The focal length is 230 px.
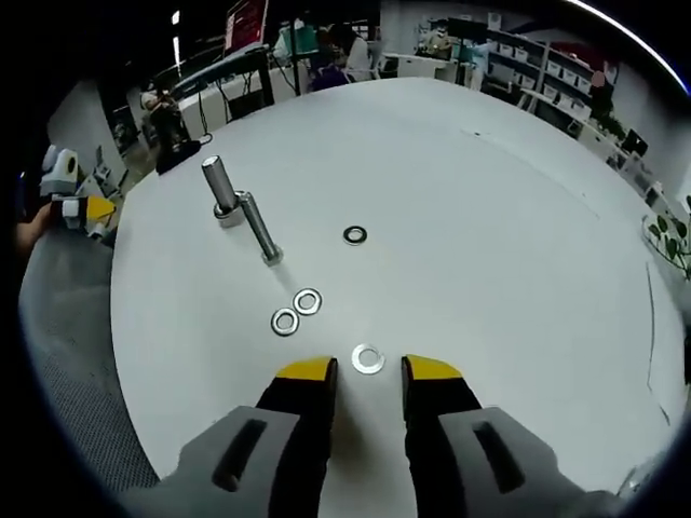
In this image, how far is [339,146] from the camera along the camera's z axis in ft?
0.911

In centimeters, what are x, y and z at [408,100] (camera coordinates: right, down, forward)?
(11.8, -37.1, 43.6)

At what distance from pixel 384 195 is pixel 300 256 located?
0.098 metres

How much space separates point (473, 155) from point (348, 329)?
282 millimetres

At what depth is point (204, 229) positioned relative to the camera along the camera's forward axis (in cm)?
19.5

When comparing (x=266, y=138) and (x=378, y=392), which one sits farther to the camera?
(x=266, y=138)

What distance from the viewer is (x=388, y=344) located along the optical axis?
5.05 inches

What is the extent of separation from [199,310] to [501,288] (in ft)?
0.758

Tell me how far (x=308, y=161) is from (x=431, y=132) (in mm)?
202

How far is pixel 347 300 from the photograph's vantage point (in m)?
0.147

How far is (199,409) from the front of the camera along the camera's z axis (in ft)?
0.319

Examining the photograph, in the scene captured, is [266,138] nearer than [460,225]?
No

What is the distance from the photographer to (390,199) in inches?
8.12

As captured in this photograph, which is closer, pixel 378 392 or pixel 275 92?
pixel 378 392

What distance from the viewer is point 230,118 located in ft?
4.624

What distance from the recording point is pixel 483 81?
281.8cm

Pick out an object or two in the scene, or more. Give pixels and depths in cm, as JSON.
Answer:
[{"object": "dark washer", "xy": [354, 234], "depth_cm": 18.1}, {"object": "white table", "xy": [486, 216], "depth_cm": 19.2}, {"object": "loose bolt", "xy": [260, 231], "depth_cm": 14.2}]

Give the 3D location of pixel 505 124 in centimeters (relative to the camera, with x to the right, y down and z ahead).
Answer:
(34.9, -31.7, 39.0)
